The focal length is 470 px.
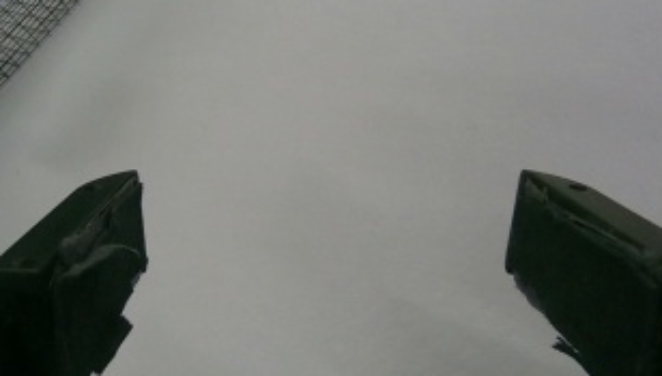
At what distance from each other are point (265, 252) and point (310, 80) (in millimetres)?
95

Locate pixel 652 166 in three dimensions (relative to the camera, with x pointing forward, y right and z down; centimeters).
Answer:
(16.9, 10.8, -0.8)

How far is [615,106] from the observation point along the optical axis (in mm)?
184

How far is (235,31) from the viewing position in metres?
0.285

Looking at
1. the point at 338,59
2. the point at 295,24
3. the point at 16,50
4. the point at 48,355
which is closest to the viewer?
the point at 48,355

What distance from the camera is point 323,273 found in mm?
187

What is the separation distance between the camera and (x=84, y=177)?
10.37 inches

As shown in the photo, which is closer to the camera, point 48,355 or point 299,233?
point 48,355

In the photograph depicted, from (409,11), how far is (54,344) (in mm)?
227

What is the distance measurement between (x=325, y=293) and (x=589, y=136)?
11.4 cm

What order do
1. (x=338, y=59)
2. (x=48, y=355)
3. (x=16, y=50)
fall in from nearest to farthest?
(x=48, y=355) → (x=338, y=59) → (x=16, y=50)

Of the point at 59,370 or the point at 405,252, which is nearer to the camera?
the point at 59,370

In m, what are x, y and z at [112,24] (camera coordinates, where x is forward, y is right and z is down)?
(0.342, -0.169, -0.127)

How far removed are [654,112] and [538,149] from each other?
4.0cm

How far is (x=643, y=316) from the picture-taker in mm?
69

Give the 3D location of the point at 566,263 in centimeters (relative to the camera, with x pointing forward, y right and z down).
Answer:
(8.4, 4.0, 1.3)

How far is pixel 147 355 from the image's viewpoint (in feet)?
0.633

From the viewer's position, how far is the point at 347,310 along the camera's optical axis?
0.581 ft

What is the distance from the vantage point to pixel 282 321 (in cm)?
18.2

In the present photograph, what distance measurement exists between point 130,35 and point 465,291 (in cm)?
29.0

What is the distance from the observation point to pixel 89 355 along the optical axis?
7.0 centimetres

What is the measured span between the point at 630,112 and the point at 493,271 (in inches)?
3.11

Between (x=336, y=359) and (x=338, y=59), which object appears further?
(x=338, y=59)
